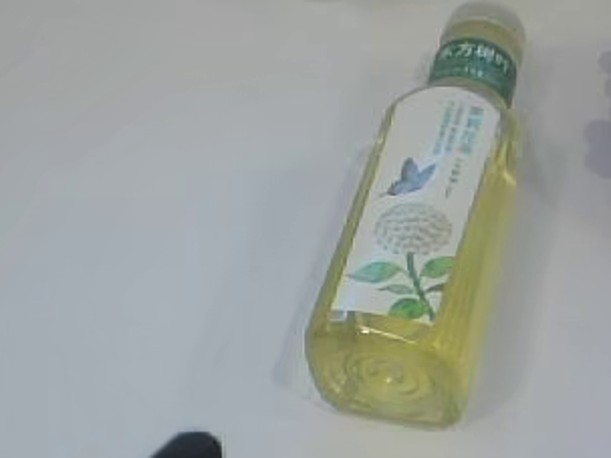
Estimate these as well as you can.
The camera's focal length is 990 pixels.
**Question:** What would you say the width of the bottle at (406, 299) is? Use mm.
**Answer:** roughly 62 millimetres

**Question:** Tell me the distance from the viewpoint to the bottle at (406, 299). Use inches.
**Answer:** roughly 14 inches

